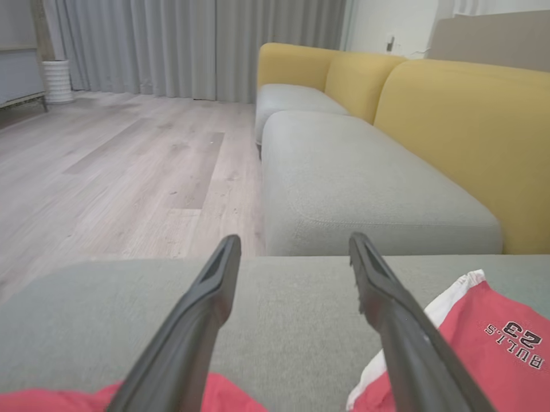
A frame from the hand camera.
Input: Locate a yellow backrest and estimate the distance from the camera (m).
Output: 527,142, 0.65 metres
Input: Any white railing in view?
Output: no
